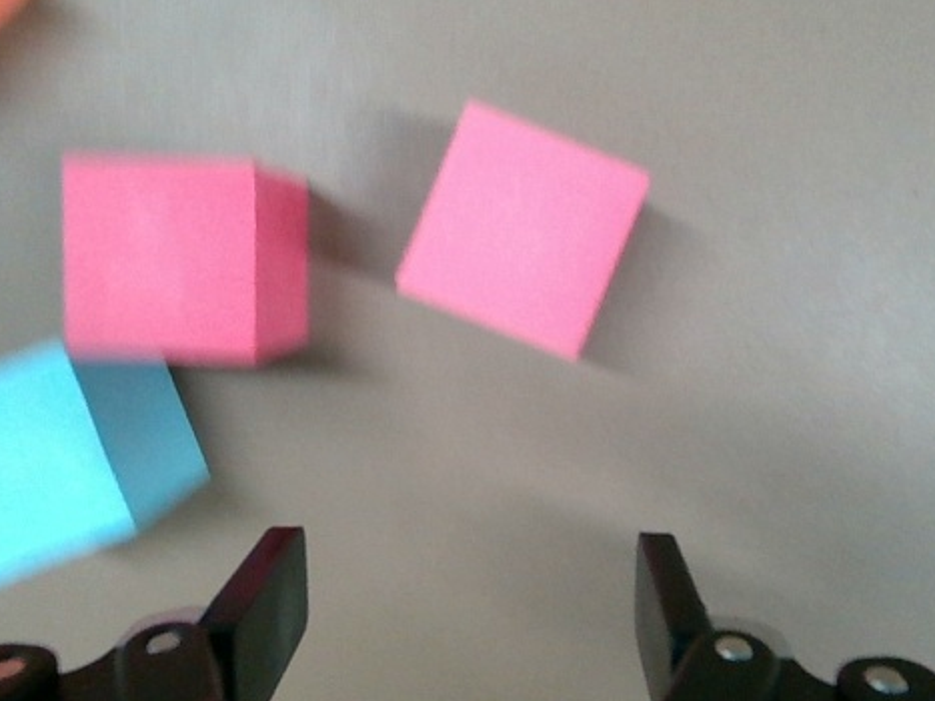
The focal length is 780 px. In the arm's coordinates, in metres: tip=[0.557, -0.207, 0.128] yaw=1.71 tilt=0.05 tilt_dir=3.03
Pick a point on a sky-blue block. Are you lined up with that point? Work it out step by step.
Sky-blue block: at (43, 457)
Going straight down, the gripper lands at: (488, 442)
Offset right in the image ≈ -0.137 m
Offset up in the image ≈ 0.011 m
Image right, in the arm's axes = (cos(yaw), sin(yaw)) = (cos(1.71), sin(1.71)) = (-0.139, 0.990)
Image up, in the arm's axes = (-sin(yaw), cos(yaw)) = (-0.990, -0.139)
Move = offset right × image right + offset up × image up = -0.137 × (-0.139, 0.990) + 0.011 × (-0.990, -0.139) = (0.008, -0.137) m
Target = tip + move = (0.557, -0.207) + (0.008, -0.137) = (0.565, -0.344) m
Length of the move = √(0.008² + (-0.137)²) = 0.137 m
Lined up (within 0.02 m)? 0.137 ≥ 0.02, so no
